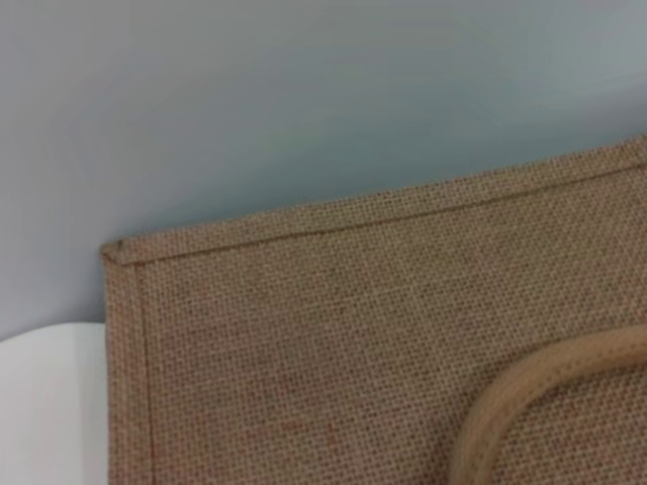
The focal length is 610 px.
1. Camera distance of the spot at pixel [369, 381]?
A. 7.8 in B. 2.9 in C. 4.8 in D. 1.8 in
A.
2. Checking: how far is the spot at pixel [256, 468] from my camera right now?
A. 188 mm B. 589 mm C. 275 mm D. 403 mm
A.
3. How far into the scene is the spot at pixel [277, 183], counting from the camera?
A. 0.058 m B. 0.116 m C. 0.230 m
C.
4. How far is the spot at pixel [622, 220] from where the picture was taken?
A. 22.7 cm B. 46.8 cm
A.
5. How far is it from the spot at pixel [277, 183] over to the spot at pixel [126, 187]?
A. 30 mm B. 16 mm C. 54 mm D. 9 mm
C.
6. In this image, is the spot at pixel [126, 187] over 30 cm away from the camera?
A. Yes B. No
B.
